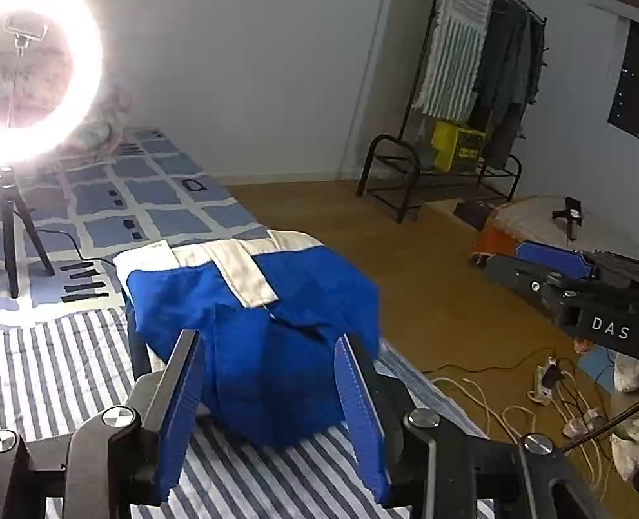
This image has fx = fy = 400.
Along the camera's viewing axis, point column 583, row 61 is 2.6 m out.
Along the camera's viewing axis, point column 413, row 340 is 1.3 m out.
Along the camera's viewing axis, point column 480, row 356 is 1.3 m out.
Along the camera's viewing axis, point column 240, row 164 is 1.9 m out.
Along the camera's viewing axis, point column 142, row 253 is 0.5 m out.
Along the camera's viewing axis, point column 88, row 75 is 0.5 m out.
